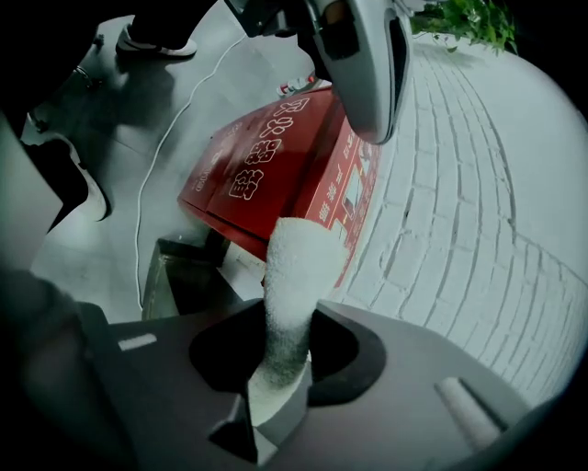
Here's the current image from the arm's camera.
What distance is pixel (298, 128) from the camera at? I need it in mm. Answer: Close to 180 mm.
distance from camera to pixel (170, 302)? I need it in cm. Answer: The camera is 25.0 cm from pixel (170, 302).
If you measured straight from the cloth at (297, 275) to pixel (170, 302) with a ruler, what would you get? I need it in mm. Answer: It comes to 371 mm.
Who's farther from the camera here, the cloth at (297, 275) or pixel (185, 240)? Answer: Pixel (185, 240) is more distant.
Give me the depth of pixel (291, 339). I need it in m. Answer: Somewhere near 0.070 m.
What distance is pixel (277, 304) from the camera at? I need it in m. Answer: The depth is 0.078 m.
